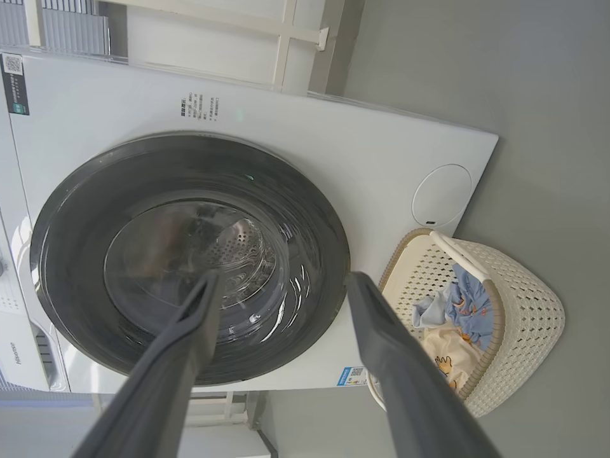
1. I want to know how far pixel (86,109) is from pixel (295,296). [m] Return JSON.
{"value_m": 0.39}
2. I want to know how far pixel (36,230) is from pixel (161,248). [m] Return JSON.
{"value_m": 0.17}
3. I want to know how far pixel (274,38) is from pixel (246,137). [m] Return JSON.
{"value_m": 0.91}
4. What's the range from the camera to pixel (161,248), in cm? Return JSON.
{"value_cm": 48}
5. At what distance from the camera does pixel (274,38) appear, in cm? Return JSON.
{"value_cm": 112}
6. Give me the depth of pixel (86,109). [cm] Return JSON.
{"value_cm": 34}
